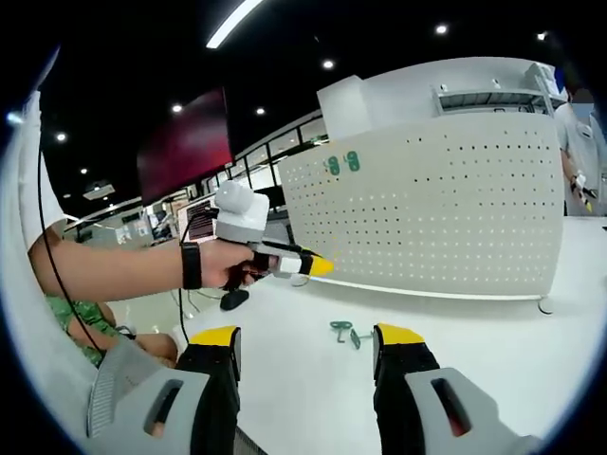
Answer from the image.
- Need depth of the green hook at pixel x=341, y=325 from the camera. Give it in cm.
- I'd say 36.0cm.
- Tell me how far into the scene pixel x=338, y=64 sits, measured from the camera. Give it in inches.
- About 88.0in from the camera.
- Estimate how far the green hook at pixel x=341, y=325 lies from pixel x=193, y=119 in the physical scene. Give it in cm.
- approx 85.2cm
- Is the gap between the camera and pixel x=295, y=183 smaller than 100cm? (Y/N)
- Y.
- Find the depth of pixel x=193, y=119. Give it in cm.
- About 60.6cm.
